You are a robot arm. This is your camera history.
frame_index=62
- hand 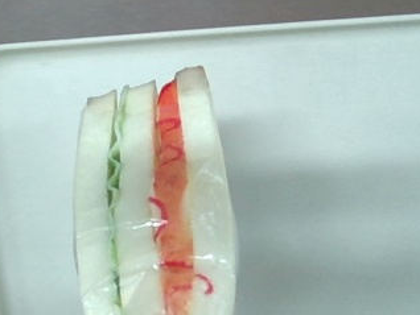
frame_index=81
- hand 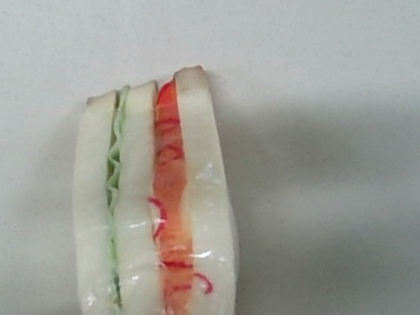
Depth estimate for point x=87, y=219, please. around 136 millimeters
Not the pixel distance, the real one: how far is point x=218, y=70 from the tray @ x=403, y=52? around 71 millimeters
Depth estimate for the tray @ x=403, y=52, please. around 204 millimeters
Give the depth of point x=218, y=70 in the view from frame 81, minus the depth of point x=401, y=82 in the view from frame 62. -108 millimeters
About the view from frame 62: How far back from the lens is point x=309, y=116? around 312 millimeters
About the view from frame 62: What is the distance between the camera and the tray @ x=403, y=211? around 320 millimeters
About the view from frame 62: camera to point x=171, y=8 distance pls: around 304 millimeters
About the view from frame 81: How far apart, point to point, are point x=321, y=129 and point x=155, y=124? around 78 millimeters
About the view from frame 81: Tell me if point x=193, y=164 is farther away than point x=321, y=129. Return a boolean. false
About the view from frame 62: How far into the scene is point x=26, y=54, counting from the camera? around 303 millimeters
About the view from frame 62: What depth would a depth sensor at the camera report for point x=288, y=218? around 320 millimeters
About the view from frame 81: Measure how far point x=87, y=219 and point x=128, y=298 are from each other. around 26 millimeters
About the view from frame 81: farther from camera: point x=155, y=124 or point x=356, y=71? point x=356, y=71
